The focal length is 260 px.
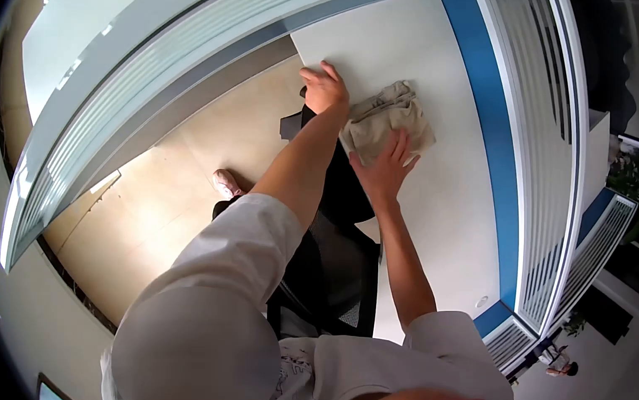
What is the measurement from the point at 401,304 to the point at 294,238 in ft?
1.085

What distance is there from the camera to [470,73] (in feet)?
1.819

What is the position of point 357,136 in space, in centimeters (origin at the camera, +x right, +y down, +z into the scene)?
(8.5, -14.5, 57.2)

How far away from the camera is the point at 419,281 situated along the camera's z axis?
0.460m

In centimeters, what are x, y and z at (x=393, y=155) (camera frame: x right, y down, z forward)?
(16.3, -9.8, 55.1)

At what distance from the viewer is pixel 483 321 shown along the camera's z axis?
98.9 centimetres

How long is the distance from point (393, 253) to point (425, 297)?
11.1 centimetres

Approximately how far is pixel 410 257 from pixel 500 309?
102.4 cm

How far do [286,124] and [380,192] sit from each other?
42.4cm

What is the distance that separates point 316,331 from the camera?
591mm

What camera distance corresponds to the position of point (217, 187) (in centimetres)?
132.0

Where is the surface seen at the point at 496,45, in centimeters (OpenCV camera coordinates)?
(39.3, -35.9, 41.1)

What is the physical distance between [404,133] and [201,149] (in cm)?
107.6

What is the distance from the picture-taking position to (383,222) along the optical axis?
512mm

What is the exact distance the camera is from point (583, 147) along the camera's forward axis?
30.9 cm

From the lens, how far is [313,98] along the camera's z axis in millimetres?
526

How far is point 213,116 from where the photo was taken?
45.01 inches
